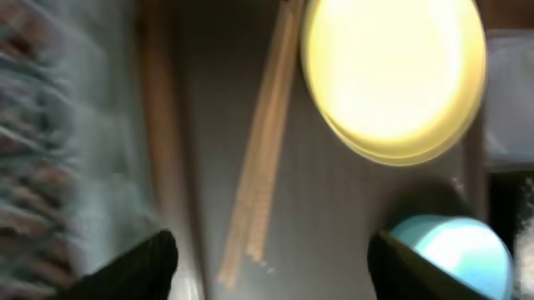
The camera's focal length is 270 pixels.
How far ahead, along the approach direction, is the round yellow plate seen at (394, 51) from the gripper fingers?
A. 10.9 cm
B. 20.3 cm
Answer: B.
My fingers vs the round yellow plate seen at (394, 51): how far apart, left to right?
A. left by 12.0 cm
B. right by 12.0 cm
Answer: B.
